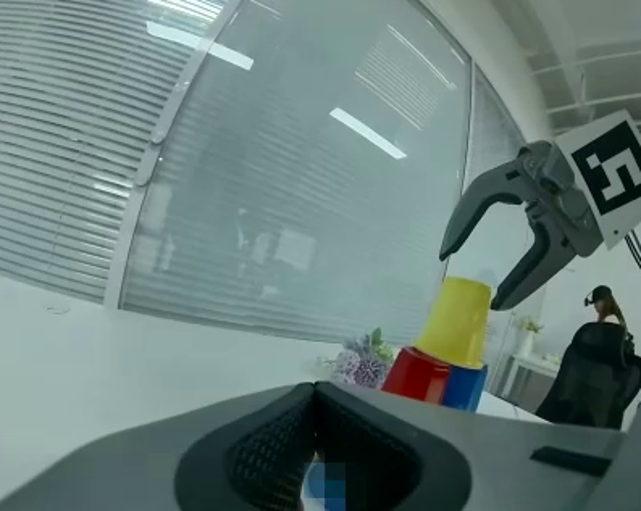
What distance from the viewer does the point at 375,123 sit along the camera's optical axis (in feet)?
2.432

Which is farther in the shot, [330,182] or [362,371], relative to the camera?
[330,182]

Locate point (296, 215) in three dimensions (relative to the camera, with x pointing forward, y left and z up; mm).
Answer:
(635, 63, 107)

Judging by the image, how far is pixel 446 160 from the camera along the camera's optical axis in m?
0.951

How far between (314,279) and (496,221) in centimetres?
123.7

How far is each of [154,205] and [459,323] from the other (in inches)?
22.72

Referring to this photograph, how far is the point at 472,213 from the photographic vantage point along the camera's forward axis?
21.6 centimetres

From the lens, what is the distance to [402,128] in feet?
2.645

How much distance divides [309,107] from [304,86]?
0.212 feet

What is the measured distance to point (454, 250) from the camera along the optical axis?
231 mm

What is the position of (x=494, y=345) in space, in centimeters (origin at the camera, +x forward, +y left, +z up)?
(148.2, -124.9, -63.1)

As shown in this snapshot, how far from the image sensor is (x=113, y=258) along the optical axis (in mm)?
415

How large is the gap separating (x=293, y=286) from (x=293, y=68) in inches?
23.99

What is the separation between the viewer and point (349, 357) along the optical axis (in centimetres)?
43.1

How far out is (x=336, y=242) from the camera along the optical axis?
706 millimetres

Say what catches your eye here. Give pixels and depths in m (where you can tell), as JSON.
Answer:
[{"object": "blue cup", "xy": [465, 386], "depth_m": 0.190}, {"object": "dark office chair", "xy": [599, 361]}, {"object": "red cup", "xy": [415, 371], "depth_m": 0.189}]

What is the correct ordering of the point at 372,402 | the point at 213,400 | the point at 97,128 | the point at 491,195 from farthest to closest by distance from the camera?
the point at 97,128 → the point at 213,400 → the point at 491,195 → the point at 372,402

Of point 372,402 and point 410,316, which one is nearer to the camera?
point 372,402
